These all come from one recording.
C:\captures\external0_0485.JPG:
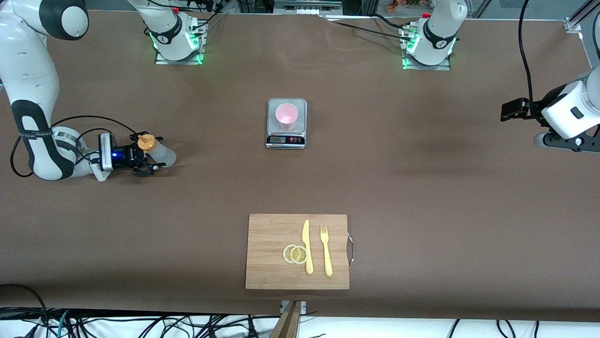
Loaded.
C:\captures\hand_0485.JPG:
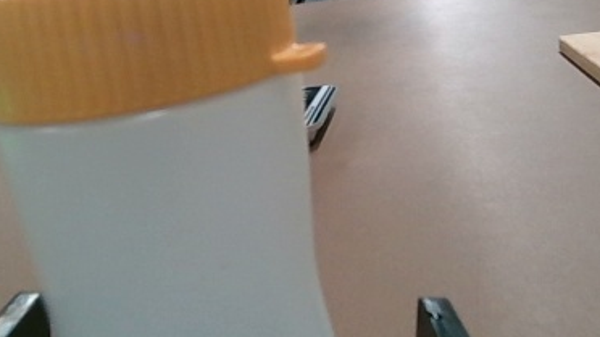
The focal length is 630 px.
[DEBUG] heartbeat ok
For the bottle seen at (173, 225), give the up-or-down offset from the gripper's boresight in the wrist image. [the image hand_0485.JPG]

0.046 m up

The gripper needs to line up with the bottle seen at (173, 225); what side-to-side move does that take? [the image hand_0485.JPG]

0.006 m to the left

